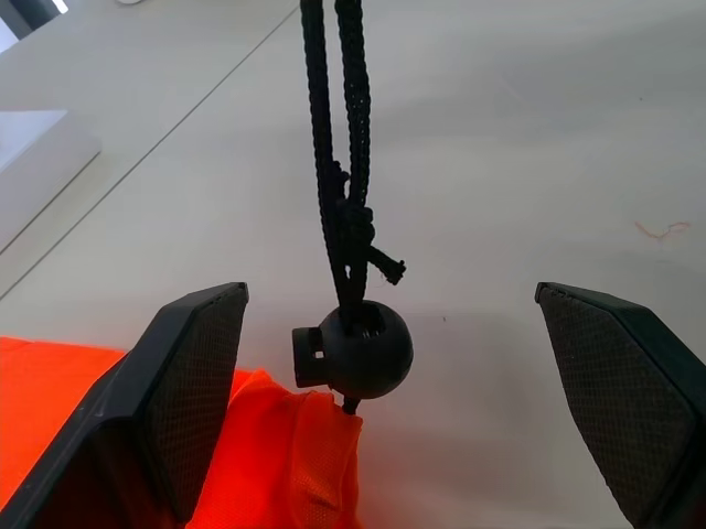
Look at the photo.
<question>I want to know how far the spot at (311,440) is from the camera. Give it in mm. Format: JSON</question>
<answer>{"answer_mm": 108}</answer>
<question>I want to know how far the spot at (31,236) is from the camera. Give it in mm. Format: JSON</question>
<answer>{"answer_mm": 264}</answer>
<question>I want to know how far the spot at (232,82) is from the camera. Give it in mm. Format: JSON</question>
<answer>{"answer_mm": 327}</answer>
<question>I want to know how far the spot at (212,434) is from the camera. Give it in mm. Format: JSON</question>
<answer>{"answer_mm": 79}</answer>
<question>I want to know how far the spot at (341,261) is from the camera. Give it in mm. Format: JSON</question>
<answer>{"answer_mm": 96}</answer>
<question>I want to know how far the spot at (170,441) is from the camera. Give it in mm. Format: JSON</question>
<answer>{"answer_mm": 64}</answer>
